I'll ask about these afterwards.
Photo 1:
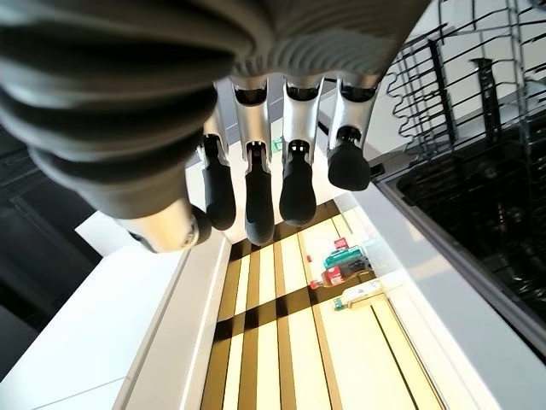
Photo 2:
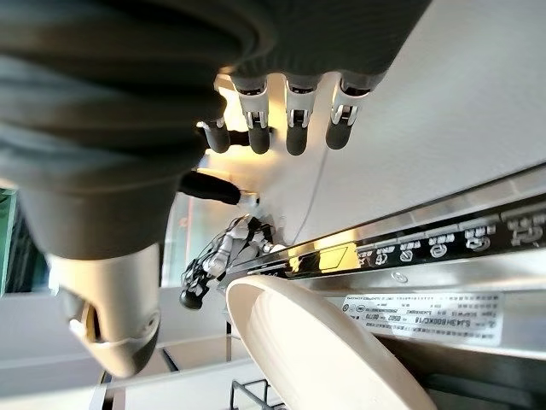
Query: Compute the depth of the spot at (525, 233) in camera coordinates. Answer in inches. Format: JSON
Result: {"value_in": 5.8}
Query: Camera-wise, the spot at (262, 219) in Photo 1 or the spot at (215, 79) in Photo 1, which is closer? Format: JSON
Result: {"value": "spot at (215, 79) in Photo 1"}
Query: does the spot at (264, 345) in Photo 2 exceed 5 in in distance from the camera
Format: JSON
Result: {"value": true}
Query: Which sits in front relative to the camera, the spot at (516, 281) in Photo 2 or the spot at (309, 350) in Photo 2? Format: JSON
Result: {"value": "spot at (516, 281) in Photo 2"}
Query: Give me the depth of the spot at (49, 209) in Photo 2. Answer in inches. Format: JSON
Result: {"value_in": 1.9}
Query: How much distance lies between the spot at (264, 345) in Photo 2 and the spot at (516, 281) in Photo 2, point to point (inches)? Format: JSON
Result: {"value_in": 9.0}
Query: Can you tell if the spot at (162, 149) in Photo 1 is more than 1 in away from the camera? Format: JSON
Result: {"value": true}
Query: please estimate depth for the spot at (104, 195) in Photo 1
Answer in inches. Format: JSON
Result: {"value_in": 2.4}
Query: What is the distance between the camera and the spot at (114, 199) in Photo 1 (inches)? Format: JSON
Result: {"value_in": 2.5}
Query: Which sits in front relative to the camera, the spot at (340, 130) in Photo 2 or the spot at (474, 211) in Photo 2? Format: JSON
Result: {"value": "spot at (340, 130) in Photo 2"}
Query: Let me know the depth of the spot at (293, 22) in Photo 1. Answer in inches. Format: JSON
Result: {"value_in": 2.5}
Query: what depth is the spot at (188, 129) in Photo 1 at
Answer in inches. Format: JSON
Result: {"value_in": 2.4}
